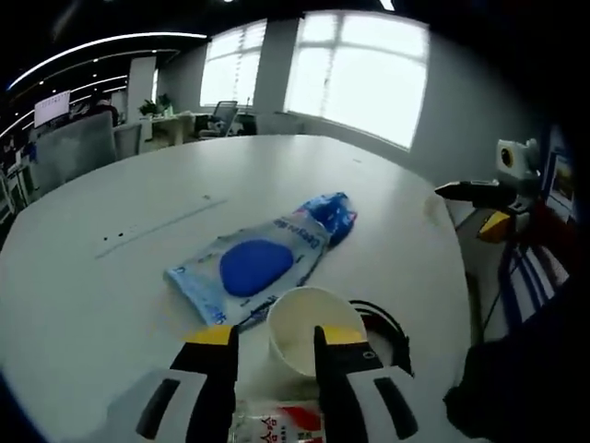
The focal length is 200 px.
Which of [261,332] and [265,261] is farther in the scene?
[265,261]

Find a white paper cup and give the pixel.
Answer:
(310, 324)

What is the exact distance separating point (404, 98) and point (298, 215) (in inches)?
80.43

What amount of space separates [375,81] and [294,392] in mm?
2381

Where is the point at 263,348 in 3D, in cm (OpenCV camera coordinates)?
(-2.4, 11.7, 17.5)

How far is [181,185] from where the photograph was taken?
41.7cm

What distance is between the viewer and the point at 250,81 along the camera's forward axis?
2381 millimetres

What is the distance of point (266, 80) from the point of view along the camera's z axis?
217.2 centimetres

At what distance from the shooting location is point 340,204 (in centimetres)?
36.8

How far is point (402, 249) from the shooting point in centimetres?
32.6

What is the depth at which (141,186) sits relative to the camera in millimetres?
401

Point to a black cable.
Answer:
(386, 328)

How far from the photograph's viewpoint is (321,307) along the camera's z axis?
13.8 centimetres

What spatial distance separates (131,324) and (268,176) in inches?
17.44

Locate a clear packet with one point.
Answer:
(253,272)

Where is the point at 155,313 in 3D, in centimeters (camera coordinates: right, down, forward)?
(-15.5, 9.3, 17.8)

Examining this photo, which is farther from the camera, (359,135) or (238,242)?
(359,135)

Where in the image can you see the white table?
[111,268]

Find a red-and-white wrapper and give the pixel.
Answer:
[277, 426]

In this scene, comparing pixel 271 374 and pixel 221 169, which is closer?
pixel 271 374

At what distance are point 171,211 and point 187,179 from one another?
15.1 cm

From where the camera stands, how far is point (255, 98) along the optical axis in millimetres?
2430

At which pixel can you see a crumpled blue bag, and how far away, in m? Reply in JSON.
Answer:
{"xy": [332, 214], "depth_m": 0.347}
